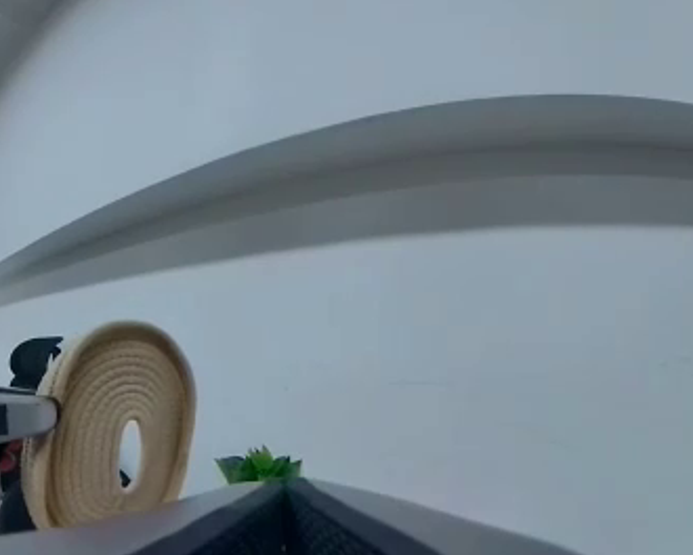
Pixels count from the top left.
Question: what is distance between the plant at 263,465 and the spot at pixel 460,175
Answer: roughly 74.8 centimeters

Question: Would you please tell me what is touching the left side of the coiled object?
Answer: A grey, bar-like part is touching its left side.

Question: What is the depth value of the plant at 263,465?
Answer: roughly 61.7 centimeters

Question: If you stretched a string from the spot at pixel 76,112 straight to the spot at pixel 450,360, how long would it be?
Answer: roughly 136.4 centimeters

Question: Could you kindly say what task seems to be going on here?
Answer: A beige coiled item seems to be being held up or handled.

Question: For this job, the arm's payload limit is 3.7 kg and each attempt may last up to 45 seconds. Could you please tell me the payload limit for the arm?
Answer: 3.7 kg

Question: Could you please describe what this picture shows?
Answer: A beige, oval coiled object with a hole in its middle stands at the lower left beside a grey bar-like part, with green leaves at the bottom and a pale wall crossed by a curved grey band behind.

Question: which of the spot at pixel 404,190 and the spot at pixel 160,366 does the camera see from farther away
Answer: the spot at pixel 404,190

